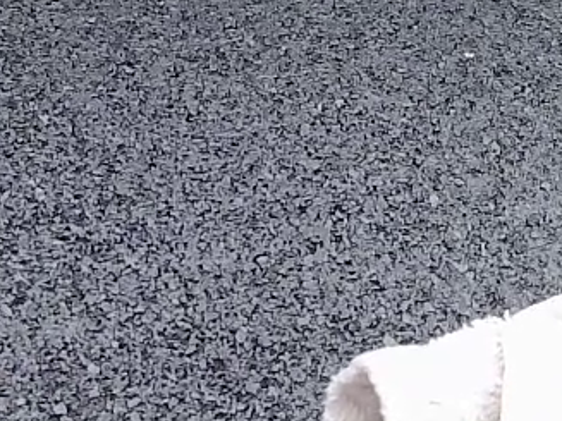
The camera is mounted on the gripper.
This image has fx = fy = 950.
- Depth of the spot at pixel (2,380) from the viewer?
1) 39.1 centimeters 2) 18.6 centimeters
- 2
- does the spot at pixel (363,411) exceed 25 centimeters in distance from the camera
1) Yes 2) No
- 2
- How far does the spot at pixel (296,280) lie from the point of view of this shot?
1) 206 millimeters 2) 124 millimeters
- 1
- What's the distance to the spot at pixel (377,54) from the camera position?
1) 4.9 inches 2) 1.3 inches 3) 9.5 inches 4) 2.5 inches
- 3
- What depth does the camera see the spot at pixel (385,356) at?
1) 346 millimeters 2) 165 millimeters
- 2
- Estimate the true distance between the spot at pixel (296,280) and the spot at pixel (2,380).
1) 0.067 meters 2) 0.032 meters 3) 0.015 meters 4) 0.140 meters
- 1
